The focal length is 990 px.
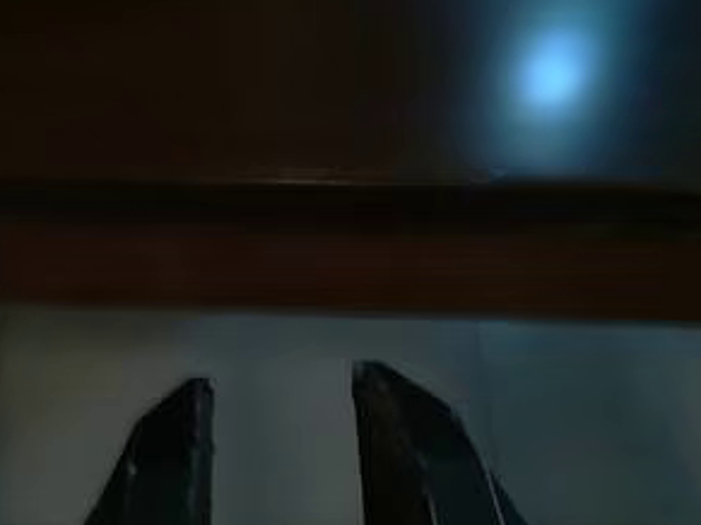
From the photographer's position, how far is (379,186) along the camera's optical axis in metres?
0.259

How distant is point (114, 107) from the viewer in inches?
11.00

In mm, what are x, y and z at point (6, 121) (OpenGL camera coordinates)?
(-98, 40, -271)

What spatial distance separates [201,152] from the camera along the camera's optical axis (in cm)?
26.4

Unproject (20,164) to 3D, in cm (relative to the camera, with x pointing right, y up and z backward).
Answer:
(-8.9, 2.7, -25.8)

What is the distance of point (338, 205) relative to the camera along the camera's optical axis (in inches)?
10.33

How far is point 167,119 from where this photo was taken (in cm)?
27.5

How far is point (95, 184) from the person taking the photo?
0.840 feet

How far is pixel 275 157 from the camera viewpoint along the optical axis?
10.42 inches

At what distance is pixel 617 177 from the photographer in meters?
0.264

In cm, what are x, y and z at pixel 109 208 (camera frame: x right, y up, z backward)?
(-6.5, 1.5, -26.1)

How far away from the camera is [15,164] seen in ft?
0.845
